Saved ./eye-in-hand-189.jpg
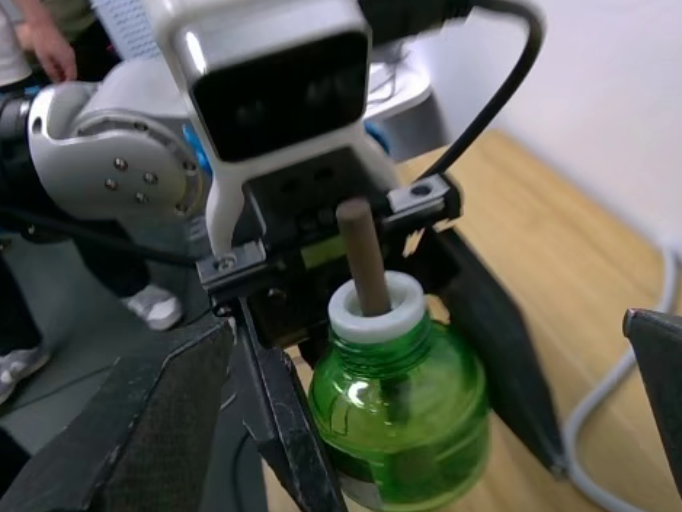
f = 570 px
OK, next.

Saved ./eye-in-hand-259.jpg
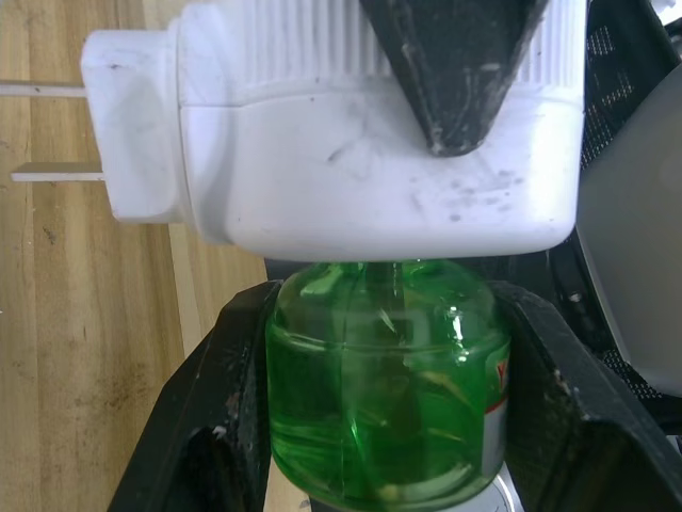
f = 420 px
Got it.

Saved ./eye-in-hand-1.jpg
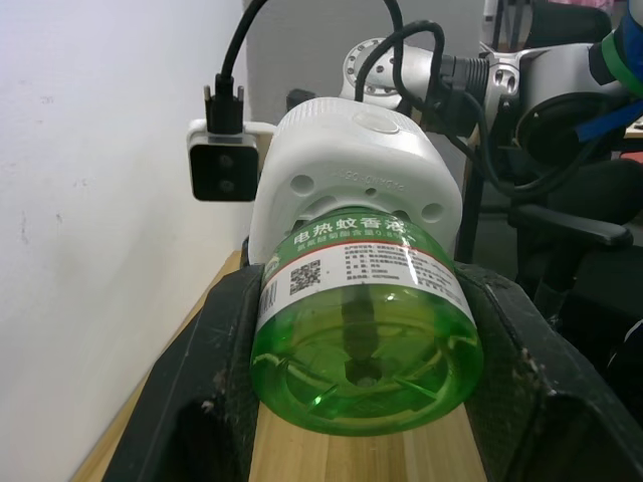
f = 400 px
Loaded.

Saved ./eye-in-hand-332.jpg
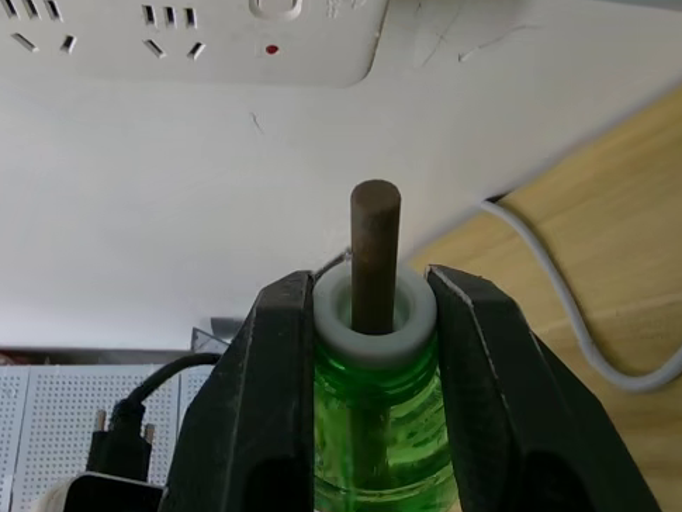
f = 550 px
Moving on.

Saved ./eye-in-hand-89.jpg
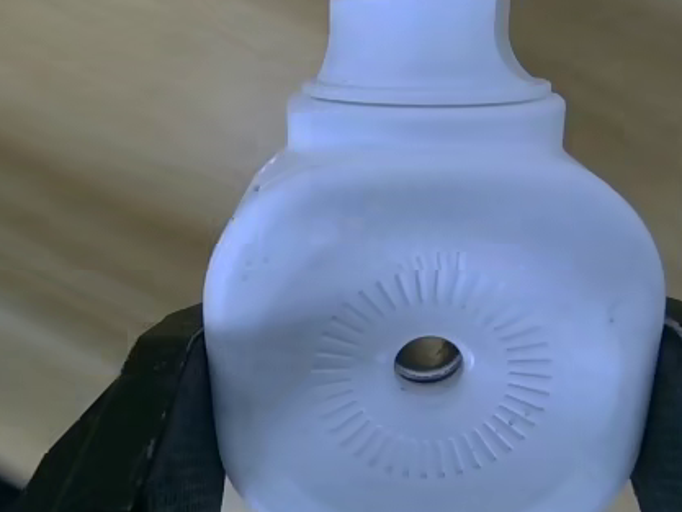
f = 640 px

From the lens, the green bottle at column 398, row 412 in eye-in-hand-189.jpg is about 5in away.
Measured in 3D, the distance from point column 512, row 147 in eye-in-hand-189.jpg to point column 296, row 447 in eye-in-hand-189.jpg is 20in.
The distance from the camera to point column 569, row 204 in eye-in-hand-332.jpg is 14in.
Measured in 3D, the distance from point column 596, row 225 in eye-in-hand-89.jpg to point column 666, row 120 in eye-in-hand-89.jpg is 2in.
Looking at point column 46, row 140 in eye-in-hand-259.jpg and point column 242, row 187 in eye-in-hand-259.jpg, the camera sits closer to point column 242, row 187 in eye-in-hand-259.jpg.
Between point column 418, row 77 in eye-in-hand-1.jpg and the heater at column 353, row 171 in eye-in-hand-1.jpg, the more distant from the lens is point column 418, row 77 in eye-in-hand-1.jpg.
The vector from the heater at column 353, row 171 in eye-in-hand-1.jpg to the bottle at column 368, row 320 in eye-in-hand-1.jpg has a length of 2in.
